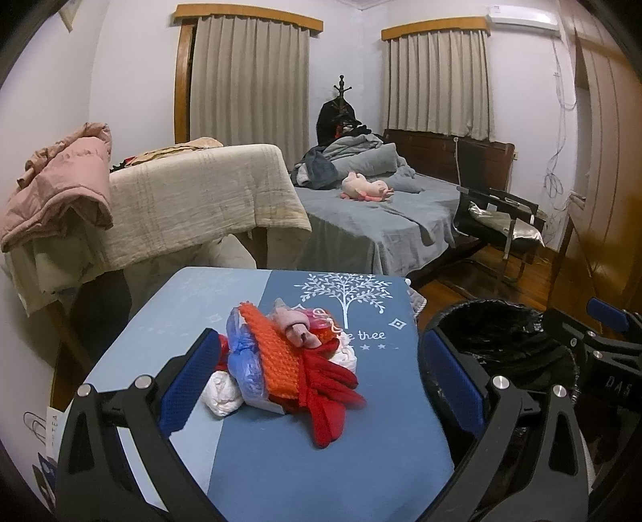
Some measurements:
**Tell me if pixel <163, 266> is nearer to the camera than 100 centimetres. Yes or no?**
No.

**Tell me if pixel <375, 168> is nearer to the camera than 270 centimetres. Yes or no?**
Yes.

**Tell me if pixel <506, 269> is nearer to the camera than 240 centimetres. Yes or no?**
Yes.

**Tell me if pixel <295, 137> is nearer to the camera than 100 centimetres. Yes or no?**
No.

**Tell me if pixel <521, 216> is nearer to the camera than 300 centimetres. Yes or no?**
Yes.

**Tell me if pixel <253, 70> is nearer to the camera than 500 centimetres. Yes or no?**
Yes.

